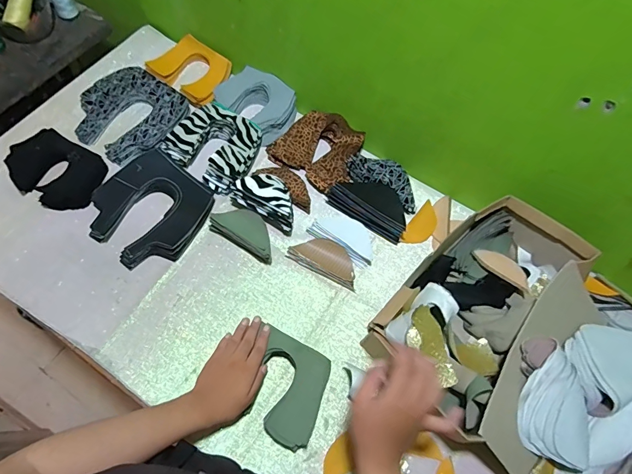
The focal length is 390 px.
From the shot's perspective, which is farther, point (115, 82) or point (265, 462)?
point (115, 82)

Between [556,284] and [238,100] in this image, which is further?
[238,100]

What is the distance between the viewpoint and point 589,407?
0.557m

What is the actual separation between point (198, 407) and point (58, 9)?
0.901 m

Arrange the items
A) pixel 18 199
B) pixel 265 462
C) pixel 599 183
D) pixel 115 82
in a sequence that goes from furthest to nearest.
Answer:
pixel 115 82
pixel 18 199
pixel 599 183
pixel 265 462

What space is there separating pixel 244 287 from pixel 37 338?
104.4 cm

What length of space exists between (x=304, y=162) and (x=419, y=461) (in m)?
0.530

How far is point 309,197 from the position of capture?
716 mm

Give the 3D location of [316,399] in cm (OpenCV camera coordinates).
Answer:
(-0.2, 23.3, 53.9)

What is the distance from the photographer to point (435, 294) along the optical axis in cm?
60.4

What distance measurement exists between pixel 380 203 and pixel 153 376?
46.6 cm

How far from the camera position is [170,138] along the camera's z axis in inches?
27.22

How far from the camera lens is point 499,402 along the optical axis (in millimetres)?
548

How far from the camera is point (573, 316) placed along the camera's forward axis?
61.8cm

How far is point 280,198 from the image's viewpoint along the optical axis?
63.8 cm

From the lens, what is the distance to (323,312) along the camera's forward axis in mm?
632

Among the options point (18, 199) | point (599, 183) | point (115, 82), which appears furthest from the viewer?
point (115, 82)

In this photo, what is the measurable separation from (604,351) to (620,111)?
1.098 ft

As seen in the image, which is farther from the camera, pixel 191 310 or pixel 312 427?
pixel 191 310

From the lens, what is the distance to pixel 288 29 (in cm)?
68.5

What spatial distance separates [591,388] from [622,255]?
22.4 cm

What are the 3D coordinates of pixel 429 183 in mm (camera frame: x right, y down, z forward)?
(207, -97, 751)

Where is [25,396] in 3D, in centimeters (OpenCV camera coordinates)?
(-94.0, 51.5, 113.5)
